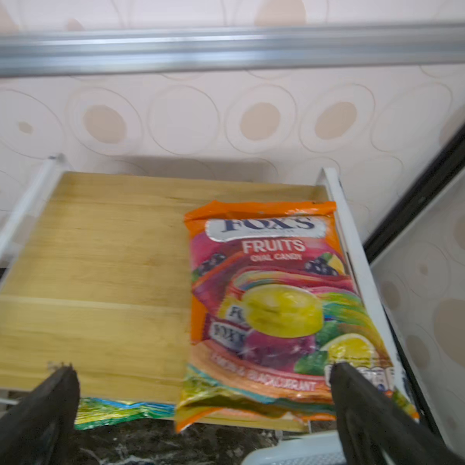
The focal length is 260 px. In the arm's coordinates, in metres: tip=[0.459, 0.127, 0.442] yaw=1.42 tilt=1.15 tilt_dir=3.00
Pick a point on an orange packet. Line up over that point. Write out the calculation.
Orange packet: pixel (271, 298)
Where the gripper would land: (204, 407)
Gap right in the picture ≈ 0.044 m
Gap up in the picture ≈ 0.053 m
Picture right, in the arm's axes = (cos(yaw), sin(yaw)) = (cos(1.42), sin(1.42)) = (0.150, 0.989)
Picture up, in the arm's axes = (-sin(yaw), cos(yaw)) = (-0.989, 0.150)
Move = gap right * picture right + gap up * picture up = 0.044 * (0.150, 0.989) + 0.053 * (-0.989, 0.150) = (-0.046, 0.051) m
Target = tip + move = (0.459, 0.127) + (-0.046, 0.051) = (0.413, 0.178) m
Distance to move = sqrt((-0.046)^2 + 0.051^2) = 0.069 m
Lined up already (within 0.02 m)? 0.069 >= 0.02, so no
